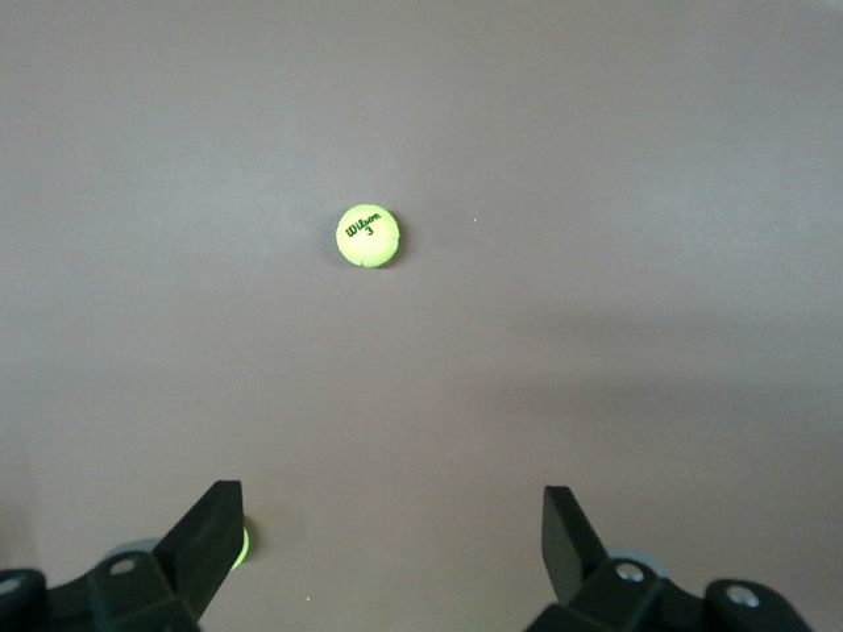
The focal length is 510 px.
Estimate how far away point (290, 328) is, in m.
0.619
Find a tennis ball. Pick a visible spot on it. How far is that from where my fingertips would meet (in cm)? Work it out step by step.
Where the fingertips would meet: pixel (393, 514), depth ~ 16.4 cm
Tennis ball: pixel (366, 231), depth ~ 53.9 cm
Ahead = object depth - fingertip depth = 53.9 - 16.4 = 37.5 cm
Right of the fingertips ~ -5.2 cm
Down from the fingertips ~ -15.8 cm
Total distance = sqrt(ahead**2 + right**2 + down**2) = sqrt(37.5**2 + (-5.2)**2 + (-15.8)**2) = 41.0 cm
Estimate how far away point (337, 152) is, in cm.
59.0
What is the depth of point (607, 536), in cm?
63.8
